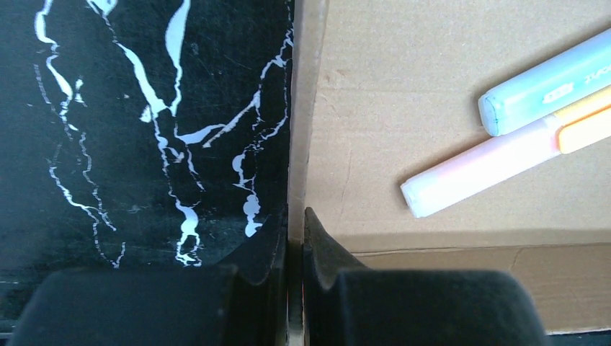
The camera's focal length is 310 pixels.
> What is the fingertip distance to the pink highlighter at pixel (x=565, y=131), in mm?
132mm
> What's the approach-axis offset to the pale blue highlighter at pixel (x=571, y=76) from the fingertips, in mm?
34mm
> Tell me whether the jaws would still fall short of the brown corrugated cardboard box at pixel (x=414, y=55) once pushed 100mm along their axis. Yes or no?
no
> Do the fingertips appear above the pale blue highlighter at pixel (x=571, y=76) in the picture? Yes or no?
no
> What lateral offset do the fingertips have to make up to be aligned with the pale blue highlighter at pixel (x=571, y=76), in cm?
11.8cm to the right
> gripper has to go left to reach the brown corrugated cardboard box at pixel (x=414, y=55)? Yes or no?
no
